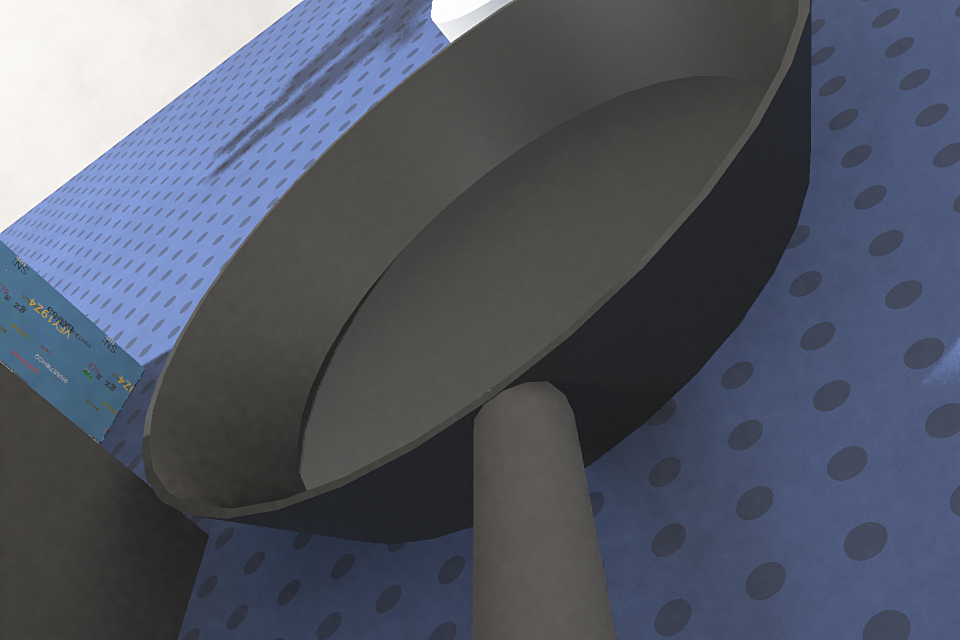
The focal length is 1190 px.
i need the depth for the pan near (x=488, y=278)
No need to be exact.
about 39 cm
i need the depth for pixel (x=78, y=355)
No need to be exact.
about 54 cm
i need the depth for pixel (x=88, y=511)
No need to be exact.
about 35 cm
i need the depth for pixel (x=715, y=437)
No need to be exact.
about 27 cm
